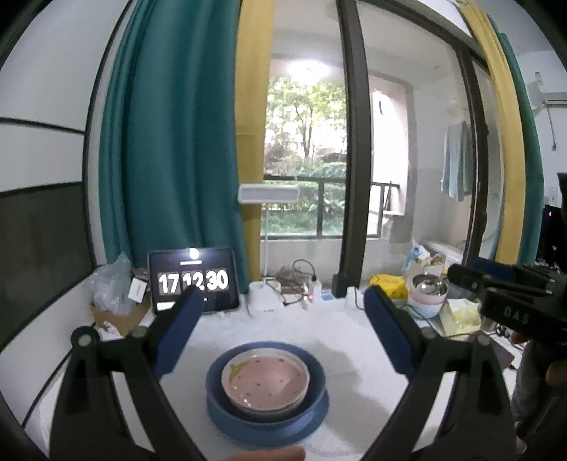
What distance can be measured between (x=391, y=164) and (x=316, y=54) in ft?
2.926

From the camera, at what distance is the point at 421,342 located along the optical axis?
6.4 centimetres

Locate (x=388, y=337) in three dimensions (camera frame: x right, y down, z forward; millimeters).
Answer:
(49, 50, 81)

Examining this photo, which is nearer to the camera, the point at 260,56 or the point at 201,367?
the point at 201,367

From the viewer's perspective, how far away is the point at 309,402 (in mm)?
216

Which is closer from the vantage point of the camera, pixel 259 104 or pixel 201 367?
pixel 201 367

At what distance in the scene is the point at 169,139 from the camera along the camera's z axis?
49.3 cm

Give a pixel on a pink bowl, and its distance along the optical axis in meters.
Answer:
[265, 380], 0.283 meters

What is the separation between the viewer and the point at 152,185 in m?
0.509

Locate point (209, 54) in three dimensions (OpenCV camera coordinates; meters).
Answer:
(-0.190, -0.464, 0.415)

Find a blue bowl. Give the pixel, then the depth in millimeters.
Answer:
[318, 376], 250 millimeters

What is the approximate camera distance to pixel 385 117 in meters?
1.233

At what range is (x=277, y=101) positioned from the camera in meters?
0.868

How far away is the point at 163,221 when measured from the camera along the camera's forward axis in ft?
1.786

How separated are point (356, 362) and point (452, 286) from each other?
0.446 meters

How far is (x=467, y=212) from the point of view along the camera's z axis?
1550 mm

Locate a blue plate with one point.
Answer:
(269, 431)

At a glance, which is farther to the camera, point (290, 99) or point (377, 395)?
point (290, 99)

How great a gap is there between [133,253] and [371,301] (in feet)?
2.328

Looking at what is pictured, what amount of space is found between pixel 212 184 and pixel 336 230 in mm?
729

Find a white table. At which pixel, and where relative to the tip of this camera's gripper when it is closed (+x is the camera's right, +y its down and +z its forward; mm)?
(355, 357), offset (162, 249, 265)
